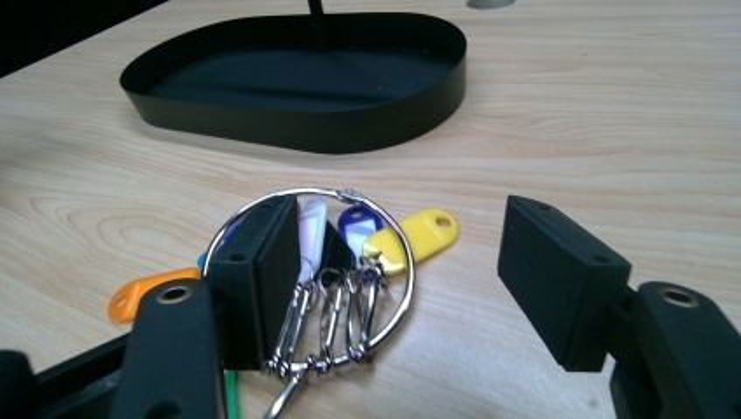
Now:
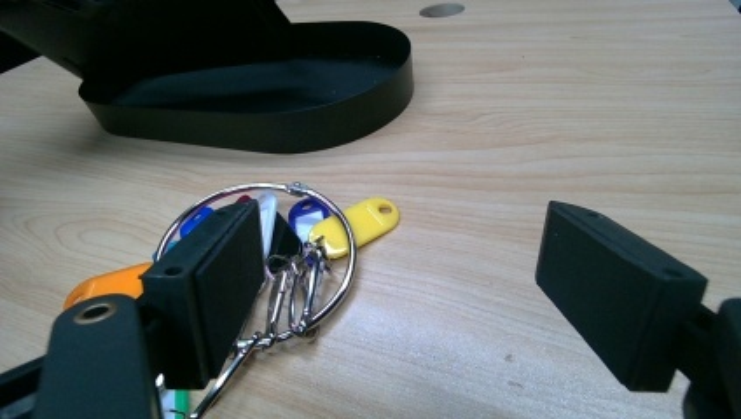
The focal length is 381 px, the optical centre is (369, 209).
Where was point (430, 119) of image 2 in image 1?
[486, 122]
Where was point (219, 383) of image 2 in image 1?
[275, 409]
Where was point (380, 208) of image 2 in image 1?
[437, 220]
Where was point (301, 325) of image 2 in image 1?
[359, 350]
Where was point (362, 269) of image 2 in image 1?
[421, 289]
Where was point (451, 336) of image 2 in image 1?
[524, 372]
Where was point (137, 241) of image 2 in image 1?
[179, 242]
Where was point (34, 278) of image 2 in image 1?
[78, 275]
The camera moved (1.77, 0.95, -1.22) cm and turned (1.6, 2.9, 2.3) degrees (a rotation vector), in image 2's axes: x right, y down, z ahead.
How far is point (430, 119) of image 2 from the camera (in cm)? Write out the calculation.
Same point in image 1: (486, 122)
Lens distortion: small
With the camera's turn undone = (486, 122) rotated by (-1.6, -2.9, -2.3) degrees = (461, 130)
Disparity in x = 461 − 430 = 31 px
Pixels from centre = 461 − 369 = 92 px
Depth = (focal length × move right − pixels from centre × move ahead) / disparity = (381 × 1.77 − 92 × (-1.22)) / 31 = (674.37 − (-112.24)) / 31 = 786.61 / 31 = 25.4 cm
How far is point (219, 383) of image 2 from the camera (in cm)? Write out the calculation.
Same point in image 1: (275, 409)
Lens distortion: small
With the camera's turn undone = (275, 409) rotated by (-1.6, -2.9, -2.3) degrees = (261, 430)
Disparity in y = 430 − 383 = 47 px
Pixels from centre = 430 − 209 = 221 px
Depth = (focal length × move down − pixels from centre × move ahead) / disparity = (381 × 0.95 − 221 × (-1.22)) / 47 = (361.95 − (-269.62)) / 47 = 631.57 / 47 = 13.4 cm
